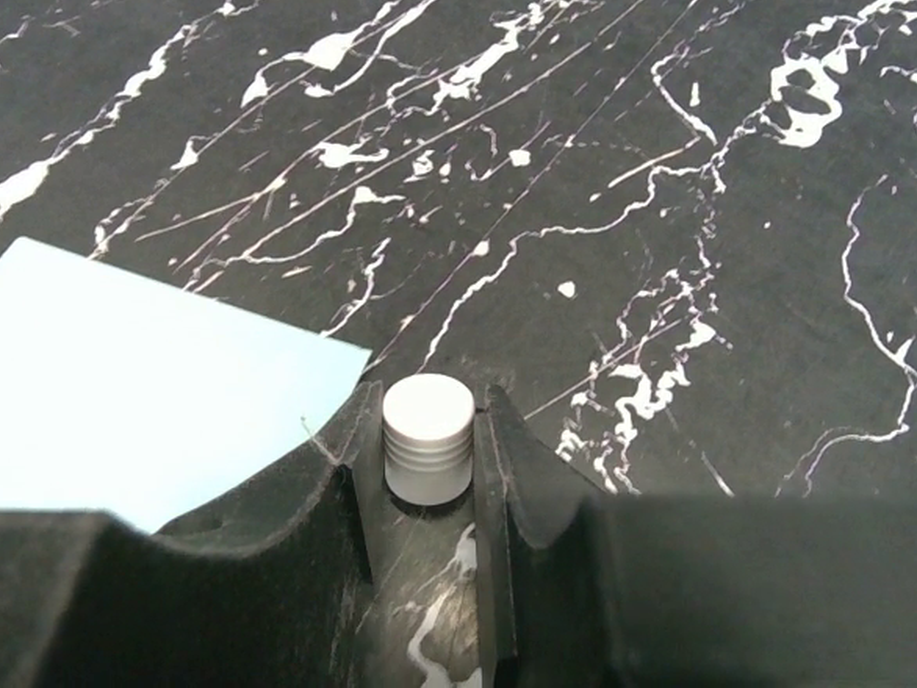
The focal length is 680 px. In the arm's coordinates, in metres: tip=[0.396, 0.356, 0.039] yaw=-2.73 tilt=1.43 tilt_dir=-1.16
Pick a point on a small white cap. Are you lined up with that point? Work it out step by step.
Small white cap: at (427, 399)
Spot straight below the gripper: (428, 399)
Offset right in the image ≈ 0.001 m
Offset up in the image ≈ -0.003 m
Image right, in the arm's axes = (cos(yaw), sin(yaw)) = (cos(-2.73), sin(-2.73)) = (-0.916, -0.400)
Image up, in the arm's axes = (-sin(yaw), cos(yaw)) = (0.400, -0.916)
Move = offset right × image right + offset up × image up = 0.001 × (-0.916, -0.400) + (-0.003) × (0.400, -0.916) = (-0.002, 0.002) m
Target = tip + move = (0.396, 0.356) + (-0.002, 0.002) = (0.394, 0.358) m
Length of the move = √((-0.002)² + 0.002²) = 0.003 m
Lined up (within 0.02 m)? 0.003 < 0.02, so yes
